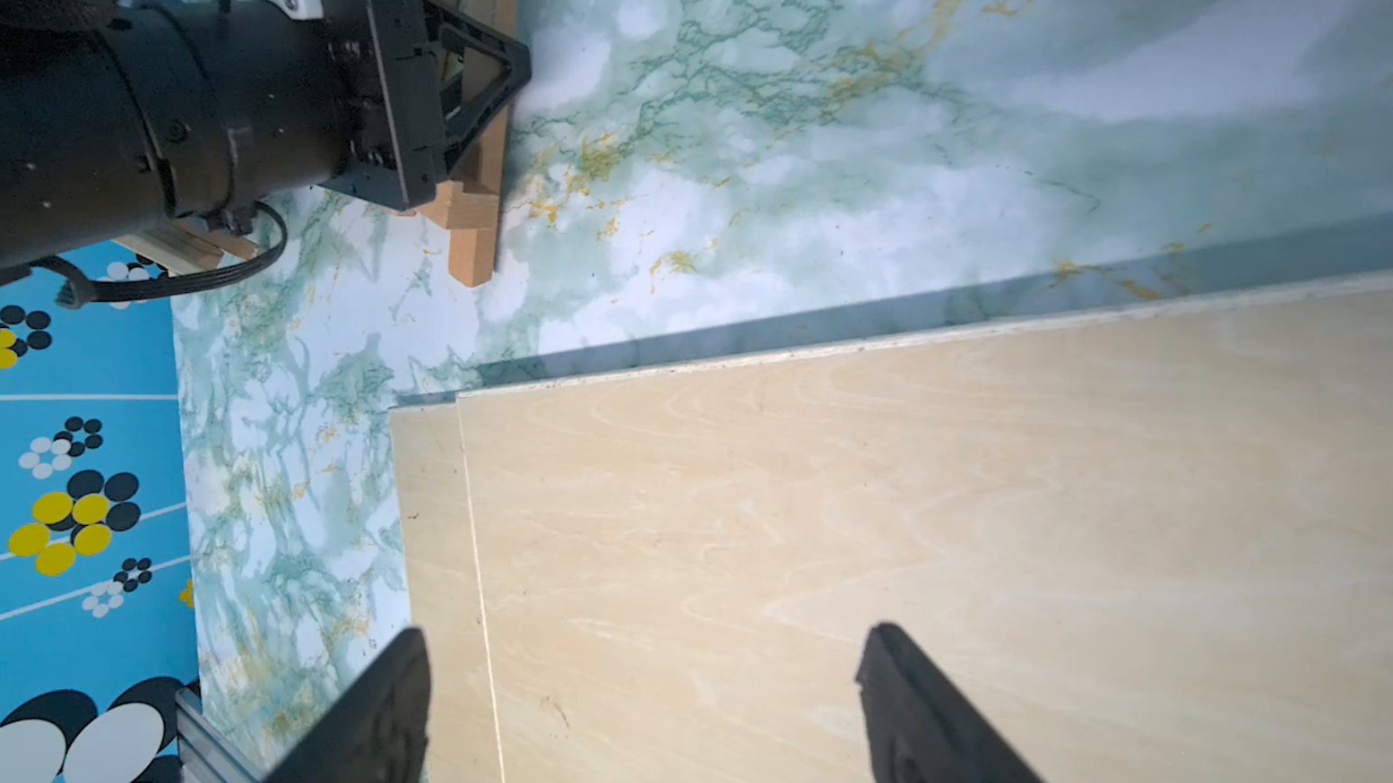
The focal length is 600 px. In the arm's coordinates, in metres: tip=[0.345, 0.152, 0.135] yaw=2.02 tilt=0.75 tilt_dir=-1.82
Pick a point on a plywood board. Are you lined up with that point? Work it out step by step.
Plywood board: pixel (1144, 514)
Going straight down, the gripper lands at: (849, 490)
Error right in the picture ≈ 0.071 m
Error up in the picture ≈ 0.006 m, after correcting for the viewing angle (in raw pixels, the point is below the landing spot)
Picture right, in the arm's axes = (cos(yaw), sin(yaw)) = (cos(2.02), sin(2.02)) = (-0.434, 0.901)
Picture up, in the arm's axes = (-sin(yaw), cos(yaw)) = (-0.901, -0.434)
Move = error right * picture right + error up * picture up = 0.071 * (-0.434, 0.901) + 0.006 * (-0.901, -0.434) = (-0.036, 0.061) m
Target = tip + move = (0.345, 0.152) + (-0.036, 0.061) = (0.309, 0.213) m
Length of the move = sqrt((-0.036)^2 + 0.061^2) = 0.071 m
Lined up (within 0.02 m)? 0.071 >= 0.02, so no
